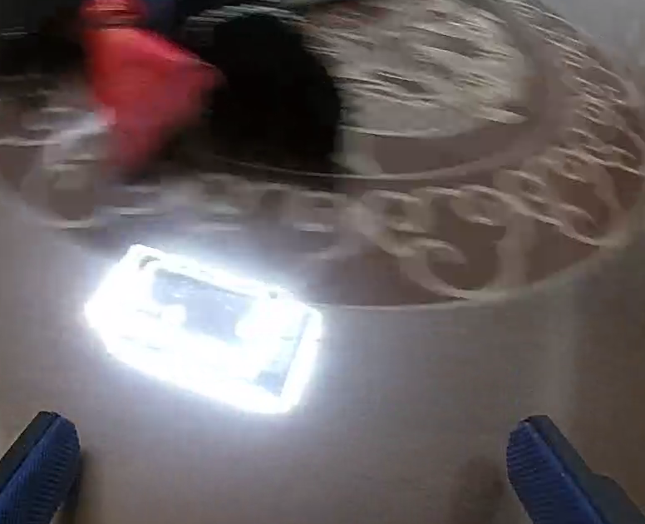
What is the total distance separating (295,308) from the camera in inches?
5.75

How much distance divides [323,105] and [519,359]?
0.104 meters

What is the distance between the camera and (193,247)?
155 millimetres

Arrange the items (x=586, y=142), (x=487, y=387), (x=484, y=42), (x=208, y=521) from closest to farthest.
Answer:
(x=208, y=521), (x=487, y=387), (x=586, y=142), (x=484, y=42)

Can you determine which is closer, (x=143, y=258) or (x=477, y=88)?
(x=143, y=258)

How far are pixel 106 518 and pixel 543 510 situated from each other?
0.329 feet

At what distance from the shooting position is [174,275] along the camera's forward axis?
5.83 inches

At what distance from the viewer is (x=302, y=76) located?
166mm

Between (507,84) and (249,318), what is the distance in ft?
0.573

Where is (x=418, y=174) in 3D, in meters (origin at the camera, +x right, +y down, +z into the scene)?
(0.035, -0.032, 0.183)

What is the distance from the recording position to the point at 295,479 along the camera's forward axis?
0.386 ft

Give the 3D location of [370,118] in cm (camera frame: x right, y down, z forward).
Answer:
(1.9, -5.7, 19.9)

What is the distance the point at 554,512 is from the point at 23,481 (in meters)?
0.104

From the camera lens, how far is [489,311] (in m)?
0.152

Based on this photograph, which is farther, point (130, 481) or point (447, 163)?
point (447, 163)

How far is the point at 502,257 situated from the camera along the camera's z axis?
164 millimetres

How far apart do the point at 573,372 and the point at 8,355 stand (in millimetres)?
168

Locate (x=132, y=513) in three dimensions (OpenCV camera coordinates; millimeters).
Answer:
(-45, 61, 107)

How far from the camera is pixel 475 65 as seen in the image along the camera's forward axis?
236 mm

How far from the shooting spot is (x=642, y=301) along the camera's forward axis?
16.1 centimetres

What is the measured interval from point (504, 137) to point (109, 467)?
0.189m

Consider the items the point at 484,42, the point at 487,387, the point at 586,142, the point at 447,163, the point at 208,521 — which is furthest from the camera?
the point at 484,42
